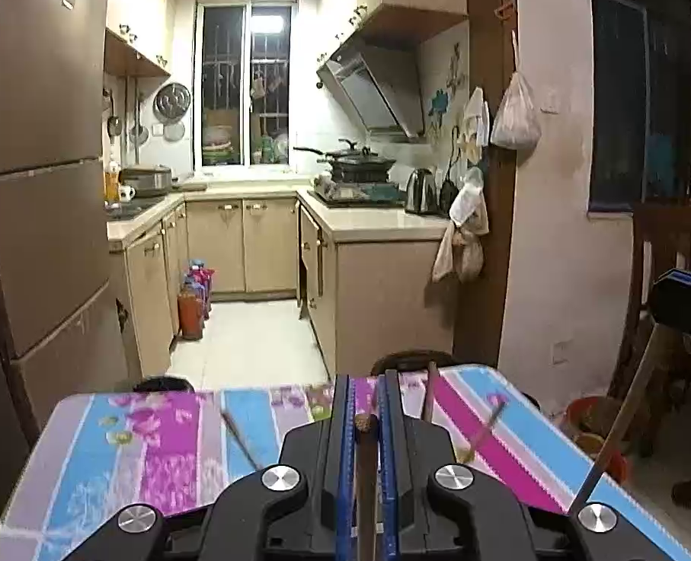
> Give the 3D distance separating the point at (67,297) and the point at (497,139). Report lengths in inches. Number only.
52.7
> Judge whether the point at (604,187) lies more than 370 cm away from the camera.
no
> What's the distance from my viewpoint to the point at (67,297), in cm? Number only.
95.7
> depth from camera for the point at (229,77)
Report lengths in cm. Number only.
333.1
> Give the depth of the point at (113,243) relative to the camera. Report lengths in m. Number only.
1.624
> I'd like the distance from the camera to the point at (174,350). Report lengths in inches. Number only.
98.6
